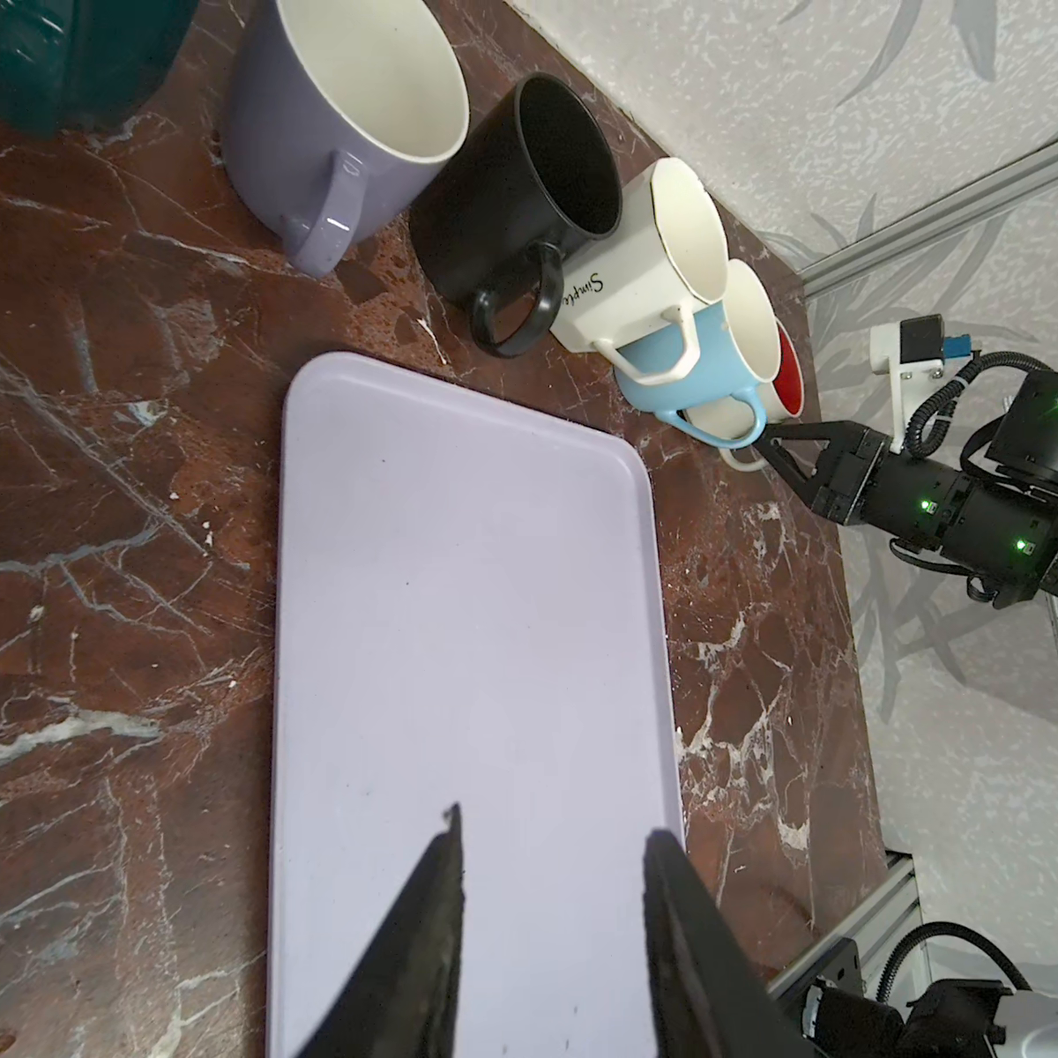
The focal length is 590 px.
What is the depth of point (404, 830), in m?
0.28
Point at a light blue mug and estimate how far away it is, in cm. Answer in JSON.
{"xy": [748, 314], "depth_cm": 44.5}
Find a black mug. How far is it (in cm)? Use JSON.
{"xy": [525, 196], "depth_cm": 29.1}
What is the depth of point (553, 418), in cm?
38.8
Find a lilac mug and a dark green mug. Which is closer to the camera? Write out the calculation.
Lilac mug: at (302, 141), depth ≈ 23.5 cm
Dark green mug: at (91, 38), depth ≈ 18.7 cm
Compare the depths: 18.7 < 23.5
Answer: dark green mug
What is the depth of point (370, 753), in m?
0.27
